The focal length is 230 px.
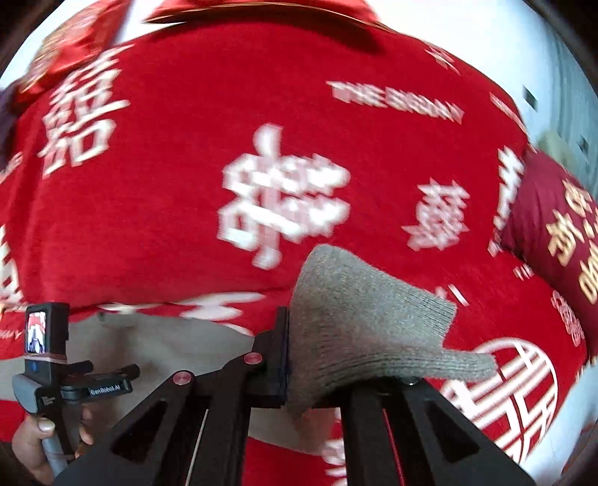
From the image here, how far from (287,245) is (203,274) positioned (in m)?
0.145

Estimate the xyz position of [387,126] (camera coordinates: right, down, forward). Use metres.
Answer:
(0.164, -0.225, 0.335)

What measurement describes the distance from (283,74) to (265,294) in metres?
0.385

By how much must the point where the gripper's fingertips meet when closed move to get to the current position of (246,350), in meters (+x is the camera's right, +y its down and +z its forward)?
(-0.072, 0.106, 0.190)

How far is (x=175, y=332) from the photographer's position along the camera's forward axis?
332mm

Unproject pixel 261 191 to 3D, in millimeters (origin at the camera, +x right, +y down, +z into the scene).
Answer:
(-50, -97, 345)

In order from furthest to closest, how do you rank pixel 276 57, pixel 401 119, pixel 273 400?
pixel 401 119 → pixel 276 57 → pixel 273 400

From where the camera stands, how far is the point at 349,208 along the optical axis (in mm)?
380

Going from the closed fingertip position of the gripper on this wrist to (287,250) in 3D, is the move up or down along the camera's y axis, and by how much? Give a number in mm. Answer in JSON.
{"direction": "up", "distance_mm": 43}

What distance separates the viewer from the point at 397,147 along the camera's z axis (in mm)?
354

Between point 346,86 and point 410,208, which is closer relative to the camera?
point 346,86

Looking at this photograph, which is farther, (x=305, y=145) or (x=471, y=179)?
(x=471, y=179)

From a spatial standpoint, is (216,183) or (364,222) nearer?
(216,183)

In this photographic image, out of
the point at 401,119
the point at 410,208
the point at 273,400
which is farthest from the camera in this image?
the point at 410,208

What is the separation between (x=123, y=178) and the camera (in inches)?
11.47

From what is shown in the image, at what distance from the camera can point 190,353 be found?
30.1 cm

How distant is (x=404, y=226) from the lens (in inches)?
16.29

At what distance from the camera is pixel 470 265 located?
466 mm

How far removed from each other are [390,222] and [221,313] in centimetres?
35.4

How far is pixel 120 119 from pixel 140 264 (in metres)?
0.255

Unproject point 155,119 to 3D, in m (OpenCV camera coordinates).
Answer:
(-0.221, -0.215, 0.272)

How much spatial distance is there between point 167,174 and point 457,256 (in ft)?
2.091

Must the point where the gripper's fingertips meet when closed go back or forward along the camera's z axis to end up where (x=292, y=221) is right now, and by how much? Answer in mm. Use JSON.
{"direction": "forward", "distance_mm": 237}

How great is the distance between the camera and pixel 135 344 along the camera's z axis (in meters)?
0.298

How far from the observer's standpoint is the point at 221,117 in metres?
0.296

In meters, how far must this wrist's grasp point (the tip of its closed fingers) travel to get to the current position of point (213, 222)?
0.257
